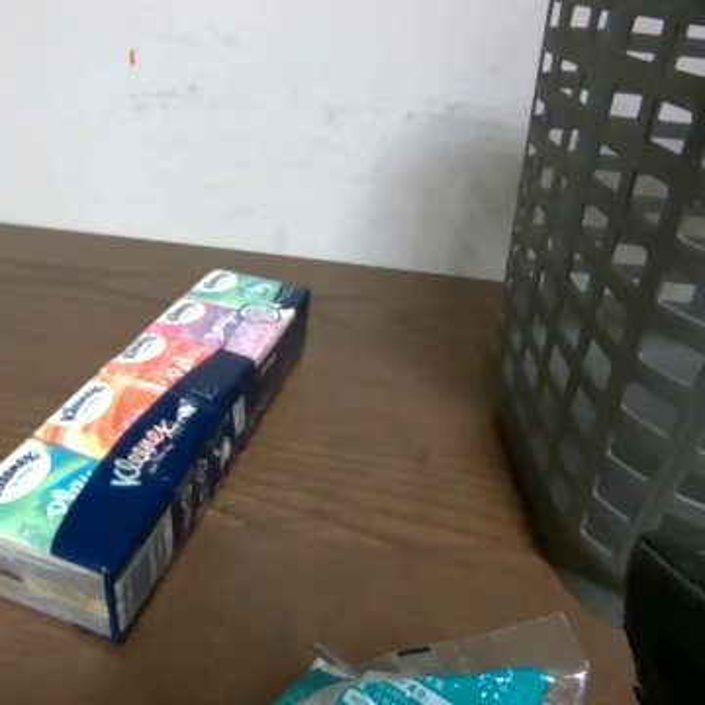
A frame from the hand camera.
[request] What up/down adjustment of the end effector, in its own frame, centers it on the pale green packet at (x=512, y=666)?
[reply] down 89 mm
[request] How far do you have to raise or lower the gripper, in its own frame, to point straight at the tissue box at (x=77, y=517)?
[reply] down 97 mm
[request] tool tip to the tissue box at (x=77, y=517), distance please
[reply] roughly 177 mm
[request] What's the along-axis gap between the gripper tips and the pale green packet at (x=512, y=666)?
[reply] roughly 53 mm
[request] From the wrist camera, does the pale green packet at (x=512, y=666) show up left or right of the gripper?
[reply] right
